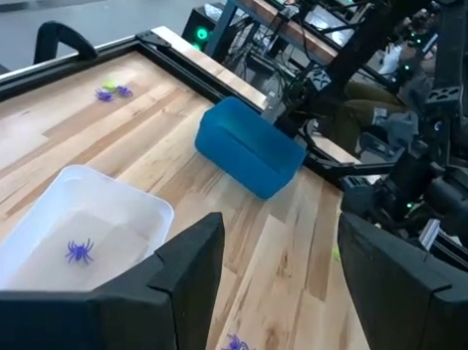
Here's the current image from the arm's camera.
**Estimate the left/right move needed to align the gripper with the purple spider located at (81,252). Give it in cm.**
20.3 left

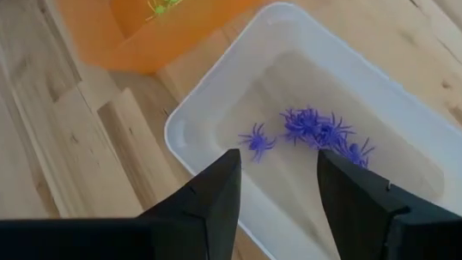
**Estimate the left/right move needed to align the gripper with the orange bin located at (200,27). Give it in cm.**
6.1 left

